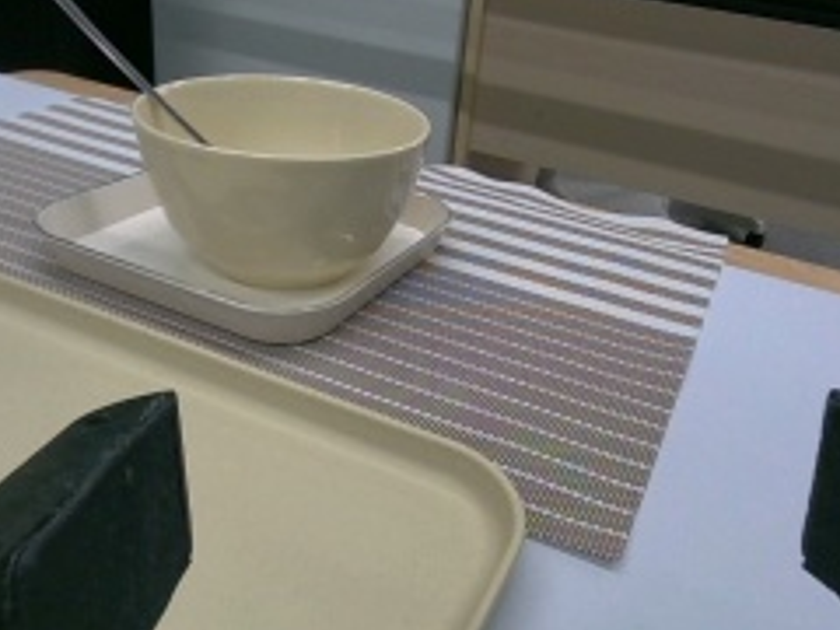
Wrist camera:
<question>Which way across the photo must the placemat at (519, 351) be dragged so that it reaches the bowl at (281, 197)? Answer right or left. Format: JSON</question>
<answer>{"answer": "left"}</answer>
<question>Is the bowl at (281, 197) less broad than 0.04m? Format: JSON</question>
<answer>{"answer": false}</answer>
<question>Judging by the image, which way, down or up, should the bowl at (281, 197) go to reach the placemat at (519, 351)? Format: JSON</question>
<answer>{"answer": "down"}</answer>
